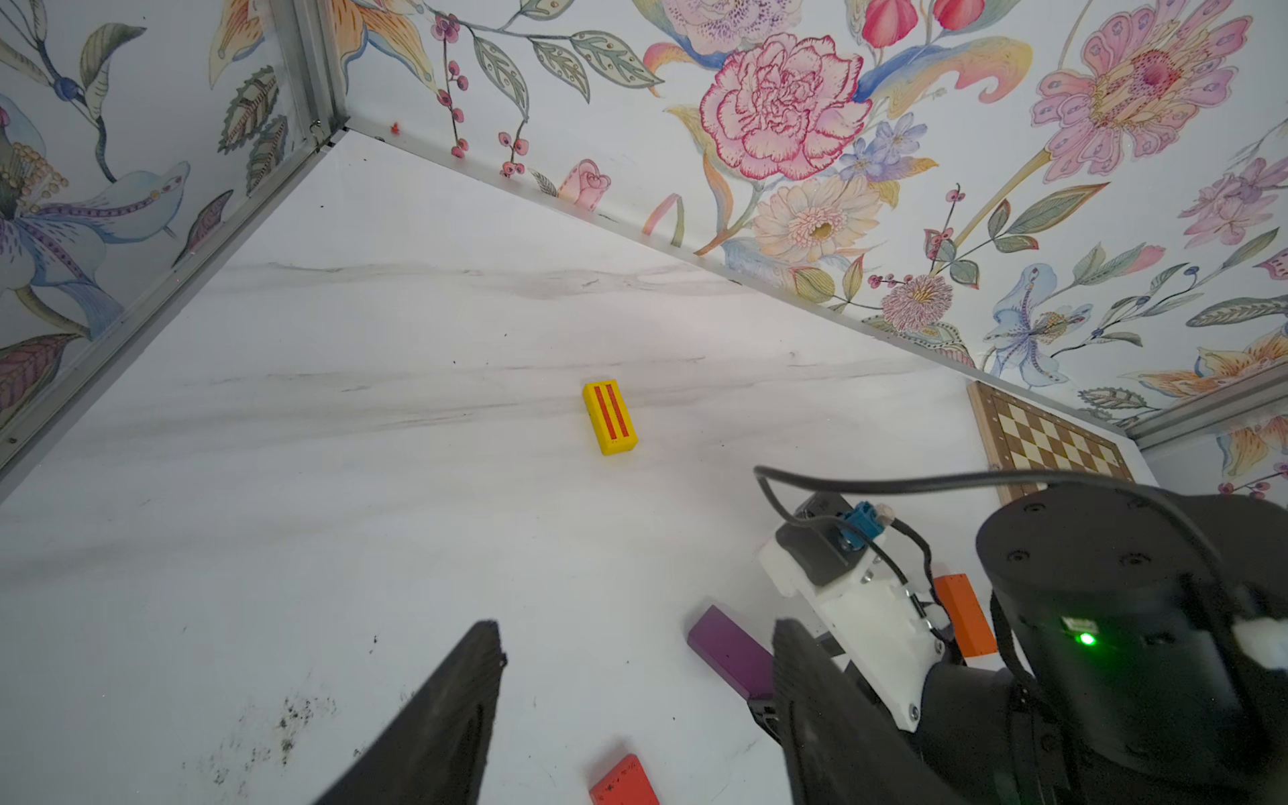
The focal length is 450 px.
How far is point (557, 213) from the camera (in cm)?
49.6
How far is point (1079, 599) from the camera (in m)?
0.120
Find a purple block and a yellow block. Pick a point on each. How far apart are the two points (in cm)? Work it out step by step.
Purple block: at (722, 644), depth ≈ 31.0 cm
Yellow block: at (610, 417), depth ≈ 36.7 cm
Offset across the image ≈ 16.4 cm
Depth offset = 36.7 − 31.0 = 5.7 cm
Straight-line distance = √(offset across the image² + depth offset²) = √(16.4² + 5.7²) = 17.4 cm
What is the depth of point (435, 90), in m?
0.458
